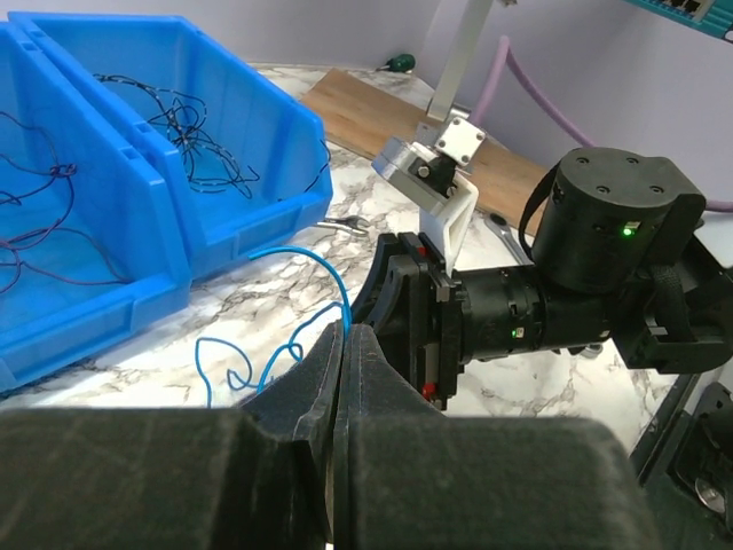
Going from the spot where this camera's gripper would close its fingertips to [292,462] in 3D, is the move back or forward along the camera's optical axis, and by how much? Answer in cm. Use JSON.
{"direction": "back", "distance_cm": 10.3}

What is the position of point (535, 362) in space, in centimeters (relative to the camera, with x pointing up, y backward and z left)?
(-8.4, -45.6, -16.9)

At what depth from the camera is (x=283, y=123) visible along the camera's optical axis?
1.325ft

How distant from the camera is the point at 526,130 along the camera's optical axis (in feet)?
2.68

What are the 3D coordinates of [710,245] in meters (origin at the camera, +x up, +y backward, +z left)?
(0.021, -0.264, -0.203)

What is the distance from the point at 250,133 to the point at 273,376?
24.0 cm

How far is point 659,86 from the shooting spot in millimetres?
658

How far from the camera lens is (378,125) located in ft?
2.19

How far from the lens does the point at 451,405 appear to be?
1.248 ft

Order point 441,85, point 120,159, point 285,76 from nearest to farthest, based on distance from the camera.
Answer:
1. point 120,159
2. point 441,85
3. point 285,76

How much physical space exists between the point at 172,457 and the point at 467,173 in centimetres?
66.6

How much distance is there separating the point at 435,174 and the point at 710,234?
178 mm

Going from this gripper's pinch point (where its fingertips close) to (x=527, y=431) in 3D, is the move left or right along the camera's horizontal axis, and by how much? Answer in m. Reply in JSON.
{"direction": "right", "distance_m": 0.018}

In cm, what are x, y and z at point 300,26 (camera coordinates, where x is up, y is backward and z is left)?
(40.6, -71.3, 11.1)

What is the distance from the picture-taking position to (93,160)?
0.30m

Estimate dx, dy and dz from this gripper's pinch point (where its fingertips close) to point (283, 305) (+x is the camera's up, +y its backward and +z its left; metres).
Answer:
(-0.003, -0.240, 0.068)

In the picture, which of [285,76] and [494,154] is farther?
[494,154]

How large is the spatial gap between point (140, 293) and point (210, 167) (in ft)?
0.73

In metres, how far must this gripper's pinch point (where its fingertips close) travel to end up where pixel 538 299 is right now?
0.15

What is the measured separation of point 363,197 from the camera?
54.6cm

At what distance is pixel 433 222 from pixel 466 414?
203 mm

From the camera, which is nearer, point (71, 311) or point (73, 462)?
point (73, 462)

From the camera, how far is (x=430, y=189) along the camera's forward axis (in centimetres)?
23.5

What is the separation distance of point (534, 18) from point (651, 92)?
23.0 cm

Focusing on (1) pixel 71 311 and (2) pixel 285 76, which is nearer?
(1) pixel 71 311

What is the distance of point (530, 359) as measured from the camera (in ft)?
1.50

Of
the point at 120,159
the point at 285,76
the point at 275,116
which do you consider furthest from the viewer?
the point at 285,76
